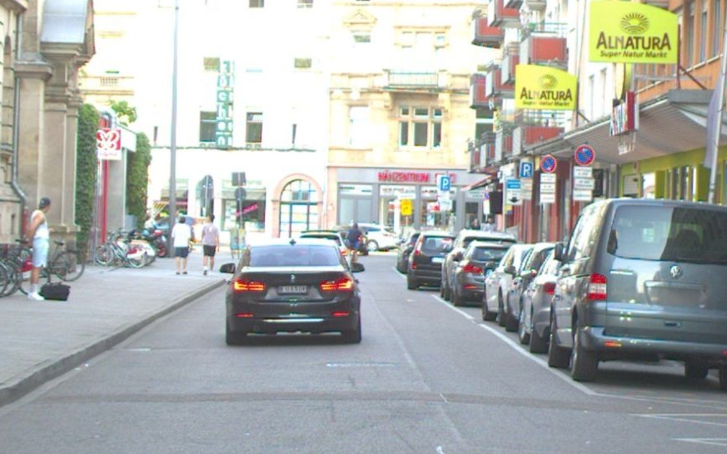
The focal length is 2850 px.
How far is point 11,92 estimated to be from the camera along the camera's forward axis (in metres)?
64.4

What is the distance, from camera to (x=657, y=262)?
2971 centimetres

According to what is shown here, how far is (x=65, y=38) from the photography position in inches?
2801

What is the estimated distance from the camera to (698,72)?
2253 inches

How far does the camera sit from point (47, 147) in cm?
7095

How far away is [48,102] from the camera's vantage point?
7095 cm

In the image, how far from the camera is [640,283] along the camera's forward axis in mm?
29721

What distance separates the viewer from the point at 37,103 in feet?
231
